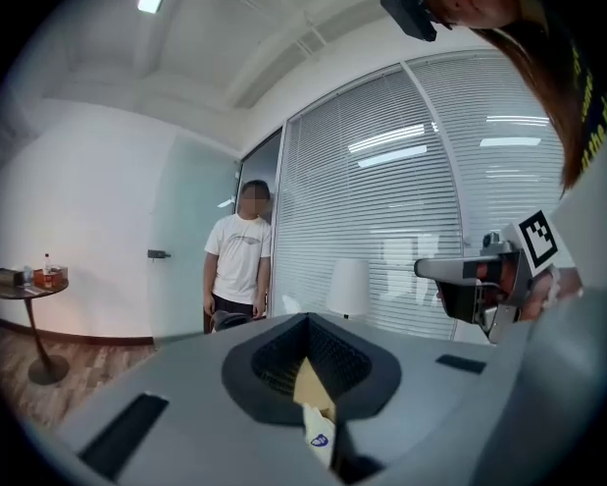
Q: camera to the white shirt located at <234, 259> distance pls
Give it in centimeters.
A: ~95.9 centimeters
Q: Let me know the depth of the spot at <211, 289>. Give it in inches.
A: ~36.3 inches
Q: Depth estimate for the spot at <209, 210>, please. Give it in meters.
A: ~1.526 meters
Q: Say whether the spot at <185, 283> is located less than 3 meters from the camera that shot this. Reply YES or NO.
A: YES
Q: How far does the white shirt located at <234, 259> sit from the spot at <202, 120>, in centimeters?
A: ~210.5 centimeters
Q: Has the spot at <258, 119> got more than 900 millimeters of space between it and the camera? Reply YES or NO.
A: YES
